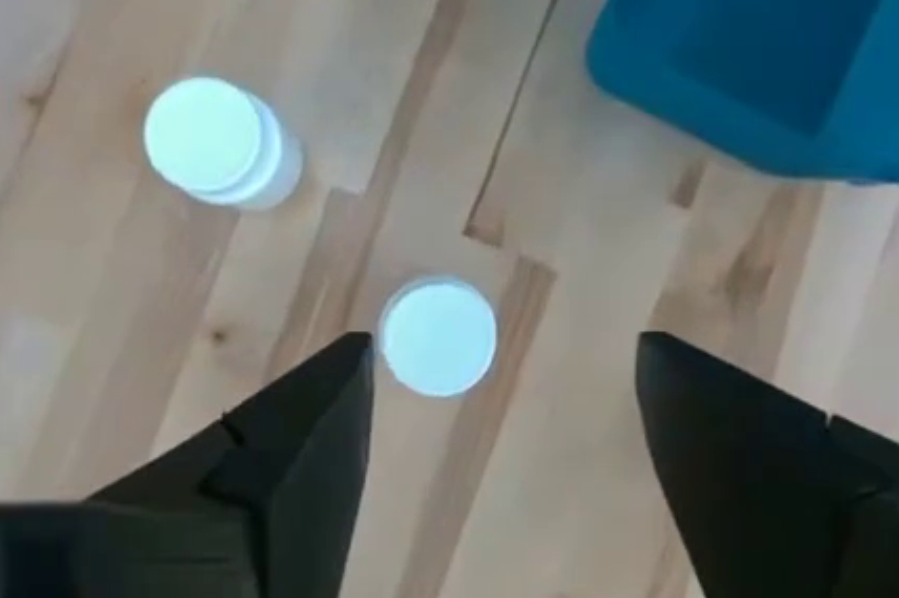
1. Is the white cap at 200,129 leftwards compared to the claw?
yes
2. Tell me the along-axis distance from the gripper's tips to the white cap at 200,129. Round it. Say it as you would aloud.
four inches
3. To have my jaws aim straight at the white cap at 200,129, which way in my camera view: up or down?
up
